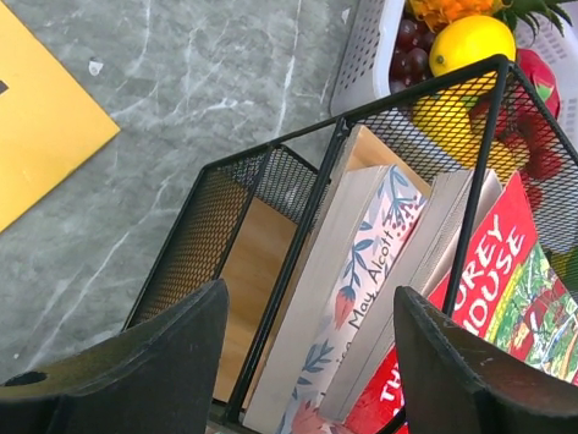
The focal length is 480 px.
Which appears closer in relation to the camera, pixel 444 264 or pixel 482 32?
pixel 444 264

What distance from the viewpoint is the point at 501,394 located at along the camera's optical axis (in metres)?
0.07

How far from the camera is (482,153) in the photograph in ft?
0.53

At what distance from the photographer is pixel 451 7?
418 millimetres

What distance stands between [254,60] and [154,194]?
145 millimetres

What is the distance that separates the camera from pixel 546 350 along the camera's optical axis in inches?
9.86

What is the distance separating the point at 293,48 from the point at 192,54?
0.10 m

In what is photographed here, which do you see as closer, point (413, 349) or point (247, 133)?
point (413, 349)

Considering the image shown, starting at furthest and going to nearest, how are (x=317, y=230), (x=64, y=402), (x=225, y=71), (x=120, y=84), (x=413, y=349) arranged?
(x=225, y=71) > (x=120, y=84) > (x=317, y=230) > (x=413, y=349) > (x=64, y=402)

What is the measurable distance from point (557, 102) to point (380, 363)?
492 millimetres

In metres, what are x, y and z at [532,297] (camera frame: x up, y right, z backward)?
(-0.042, 0.127, -0.237)

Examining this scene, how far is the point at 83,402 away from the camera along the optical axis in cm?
6.6

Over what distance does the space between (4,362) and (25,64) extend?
0.18 metres

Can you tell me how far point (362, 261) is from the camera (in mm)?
198

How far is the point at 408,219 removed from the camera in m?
0.21

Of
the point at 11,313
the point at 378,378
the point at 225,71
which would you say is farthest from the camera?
the point at 225,71

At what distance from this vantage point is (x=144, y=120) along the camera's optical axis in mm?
350

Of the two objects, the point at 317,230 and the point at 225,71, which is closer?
the point at 317,230

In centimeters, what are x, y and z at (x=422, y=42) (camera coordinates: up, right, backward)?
(15.8, 12.1, -42.8)

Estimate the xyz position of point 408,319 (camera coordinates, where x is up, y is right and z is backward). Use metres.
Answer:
(-0.027, 0.031, -0.122)

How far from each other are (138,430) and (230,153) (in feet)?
1.04

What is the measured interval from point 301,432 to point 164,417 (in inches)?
3.80

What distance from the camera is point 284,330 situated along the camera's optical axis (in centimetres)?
19.0
